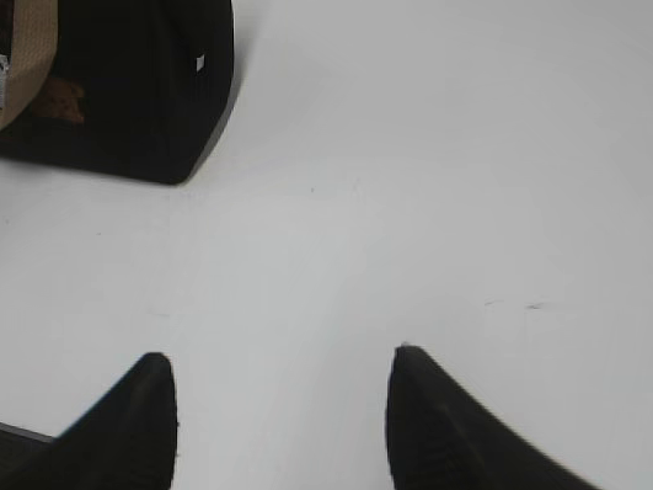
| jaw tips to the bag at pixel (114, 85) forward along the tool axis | 11.3in |
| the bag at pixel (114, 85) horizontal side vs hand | Left |
